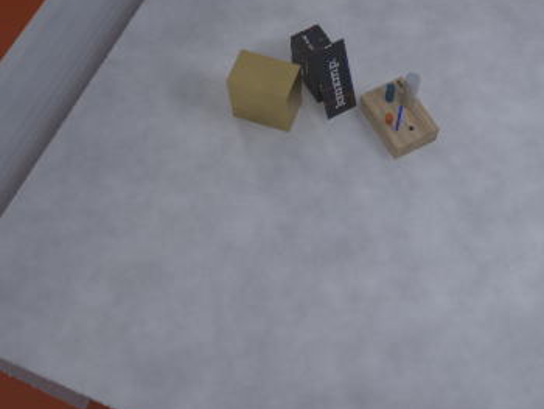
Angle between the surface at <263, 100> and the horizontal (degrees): 89
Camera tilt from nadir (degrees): 26
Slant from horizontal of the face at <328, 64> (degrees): 67
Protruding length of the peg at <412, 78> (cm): 6.1
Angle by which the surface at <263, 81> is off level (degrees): 1
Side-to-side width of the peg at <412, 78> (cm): 2.3
